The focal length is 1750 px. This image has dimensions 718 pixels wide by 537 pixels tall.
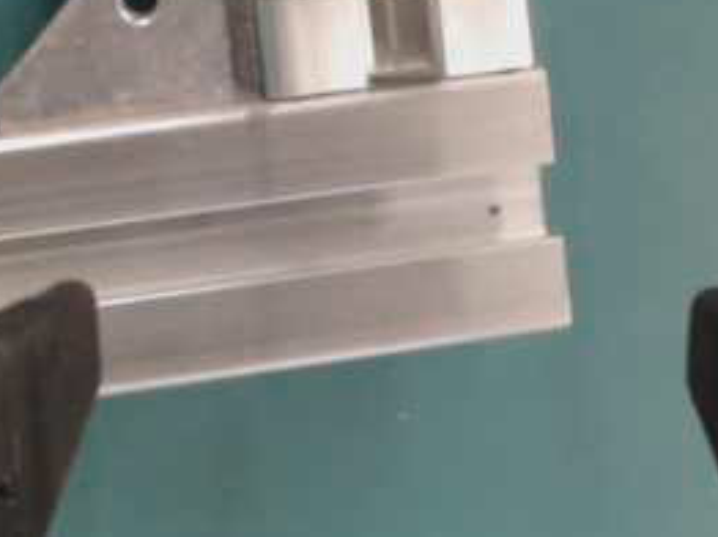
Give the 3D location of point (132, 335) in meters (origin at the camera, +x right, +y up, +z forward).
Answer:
(-0.025, -0.007, 0.189)

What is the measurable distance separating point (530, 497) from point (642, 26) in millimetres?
63

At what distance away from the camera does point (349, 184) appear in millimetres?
189

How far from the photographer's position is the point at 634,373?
0.229m

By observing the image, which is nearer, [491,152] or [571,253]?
[491,152]

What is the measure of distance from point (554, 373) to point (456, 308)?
38 millimetres

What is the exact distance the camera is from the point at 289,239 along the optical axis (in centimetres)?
19.2

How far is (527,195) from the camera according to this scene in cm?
19.7

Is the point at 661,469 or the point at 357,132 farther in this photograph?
the point at 661,469

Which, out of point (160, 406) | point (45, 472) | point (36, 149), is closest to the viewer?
point (45, 472)

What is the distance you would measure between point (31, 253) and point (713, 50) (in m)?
0.091

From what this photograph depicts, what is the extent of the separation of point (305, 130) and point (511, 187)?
2.5 cm

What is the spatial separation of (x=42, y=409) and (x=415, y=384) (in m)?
0.083

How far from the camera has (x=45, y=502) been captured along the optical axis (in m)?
0.153

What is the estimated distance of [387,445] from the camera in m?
0.226

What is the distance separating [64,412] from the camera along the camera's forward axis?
0.157m

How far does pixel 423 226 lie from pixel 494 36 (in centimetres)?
2.3

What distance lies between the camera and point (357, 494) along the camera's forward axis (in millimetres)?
227

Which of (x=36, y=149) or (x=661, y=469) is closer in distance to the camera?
(x=36, y=149)

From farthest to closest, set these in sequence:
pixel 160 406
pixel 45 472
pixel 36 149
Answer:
pixel 160 406 → pixel 36 149 → pixel 45 472

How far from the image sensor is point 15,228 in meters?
0.186

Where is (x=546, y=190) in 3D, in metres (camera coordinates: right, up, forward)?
(0.024, 0.010, 0.223)

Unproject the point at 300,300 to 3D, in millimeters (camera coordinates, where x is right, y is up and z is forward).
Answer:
(-6, -3, 191)
